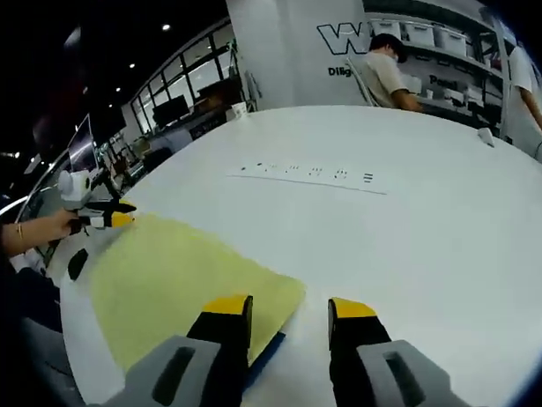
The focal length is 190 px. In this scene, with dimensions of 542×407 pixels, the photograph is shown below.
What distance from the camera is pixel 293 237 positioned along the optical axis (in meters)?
0.203

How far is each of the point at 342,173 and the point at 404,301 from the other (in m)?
0.215

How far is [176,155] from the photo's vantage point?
644 mm

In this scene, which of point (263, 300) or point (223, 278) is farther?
point (223, 278)

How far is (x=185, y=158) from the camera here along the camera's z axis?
0.570 metres

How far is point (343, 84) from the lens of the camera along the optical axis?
6.078 ft

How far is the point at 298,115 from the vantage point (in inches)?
25.43

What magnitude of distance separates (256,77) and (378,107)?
200.0 centimetres

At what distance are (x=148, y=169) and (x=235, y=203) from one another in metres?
2.675

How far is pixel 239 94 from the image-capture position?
2140 millimetres

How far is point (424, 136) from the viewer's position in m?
0.338

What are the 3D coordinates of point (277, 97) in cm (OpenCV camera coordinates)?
(5.9, -137.4, 213.0)

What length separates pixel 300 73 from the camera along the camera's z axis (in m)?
1.926

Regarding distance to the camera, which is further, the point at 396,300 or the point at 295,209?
the point at 295,209

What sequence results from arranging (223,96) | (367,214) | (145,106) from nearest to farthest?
(367,214) < (223,96) < (145,106)

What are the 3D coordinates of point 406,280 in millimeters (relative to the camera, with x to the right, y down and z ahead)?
(123, 70, 126)

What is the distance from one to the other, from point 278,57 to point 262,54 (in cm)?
21.8

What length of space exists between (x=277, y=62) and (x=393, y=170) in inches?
90.69

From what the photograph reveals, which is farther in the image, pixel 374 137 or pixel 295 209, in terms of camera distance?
pixel 374 137

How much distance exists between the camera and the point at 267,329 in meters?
0.124

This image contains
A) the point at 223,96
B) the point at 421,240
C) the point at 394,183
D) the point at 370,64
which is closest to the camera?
the point at 421,240

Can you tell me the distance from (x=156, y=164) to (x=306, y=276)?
2.704 meters

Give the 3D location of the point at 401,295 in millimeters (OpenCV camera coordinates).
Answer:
(112, 79, 117)
